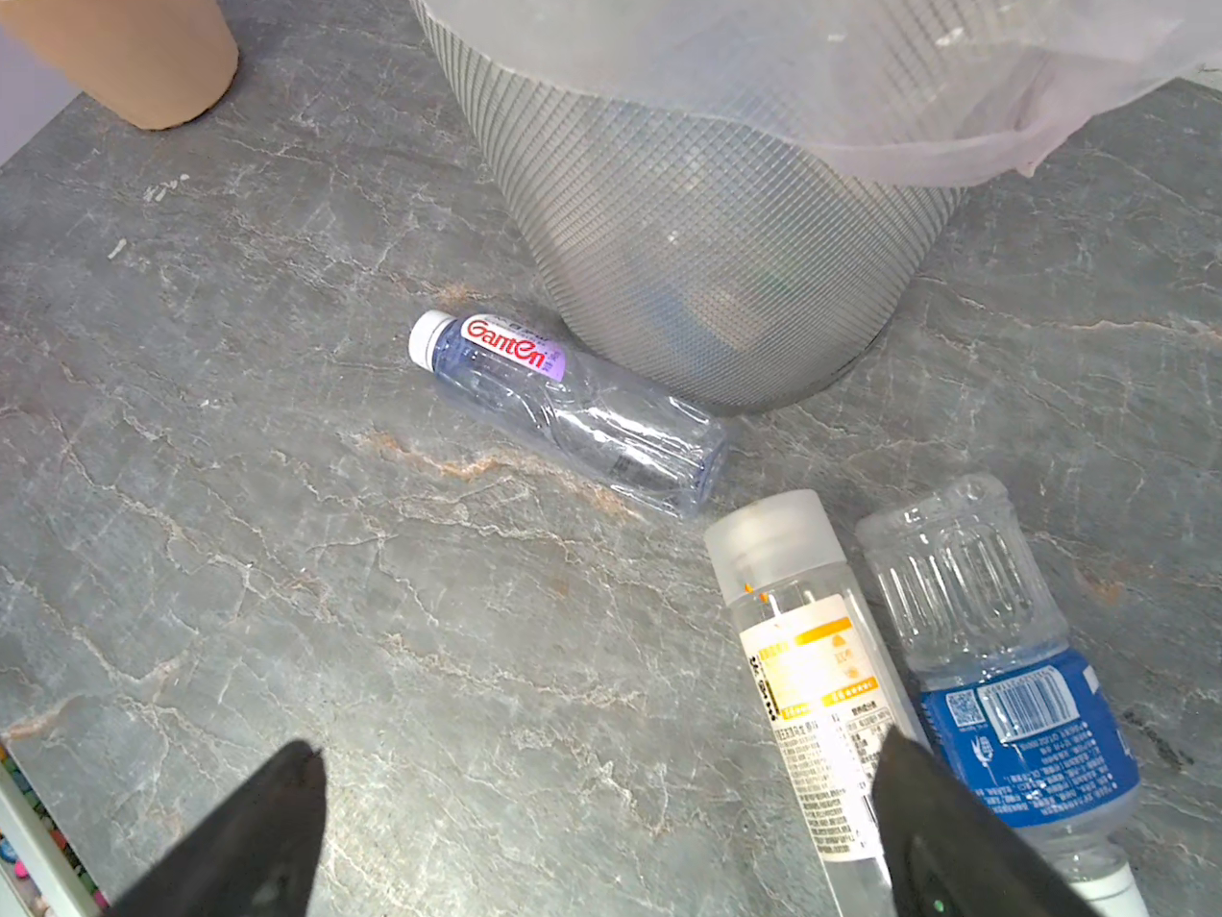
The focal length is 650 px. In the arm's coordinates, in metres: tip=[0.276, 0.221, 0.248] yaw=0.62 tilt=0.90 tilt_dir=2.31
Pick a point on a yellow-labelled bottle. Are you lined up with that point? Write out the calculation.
Yellow-labelled bottle: at (802, 671)
Going straight down, the gripper lands at: (665, 734)
Gap right in the image ≈ 0.059 m
Gap up in the image ≈ 0.023 m
Image right, in the arm's axes = (cos(yaw), sin(yaw)) = (cos(0.62), sin(0.62)) = (0.814, 0.581)
Image up, in the arm's axes = (-sin(yaw), cos(yaw)) = (-0.581, 0.814)
Move = gap right × image right + gap up × image up = 0.059 × (0.814, 0.581) + 0.023 × (-0.581, 0.814) = (0.035, 0.053) m
Goal = tip + move = (0.276, 0.221) + (0.035, 0.053) = (0.311, 0.274) m
Length of the move = √(0.035² + 0.053²) = 0.064 m
Lined up (within 0.02 m)? 0.064 ≥ 0.02, so no
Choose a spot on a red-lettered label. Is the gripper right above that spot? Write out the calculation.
Red-lettered label: at (514, 348)
Going straight down, the gripper lands at: (665, 734)
Gap right in the image ≈ -0.067 m
Gap up in the image ≈ 0.172 m
Image right, in the arm's axes = (cos(yaw), sin(yaw)) = (cos(0.62), sin(0.62)) = (0.814, 0.581)
Image up, in the arm's axes = (-sin(yaw), cos(yaw)) = (-0.581, 0.814)
Move = gap right × image right + gap up × image up = -0.067 × (0.814, 0.581) + 0.172 × (-0.581, 0.814) = (-0.154, 0.101) m
Goal = tip + move = (0.276, 0.221) + (-0.154, 0.101) = (0.122, 0.322) m
Length of the move = √((-0.154)² + 0.101²) = 0.184 m
Lined up (within 0.02 m)? 0.184 ≥ 0.02, so no
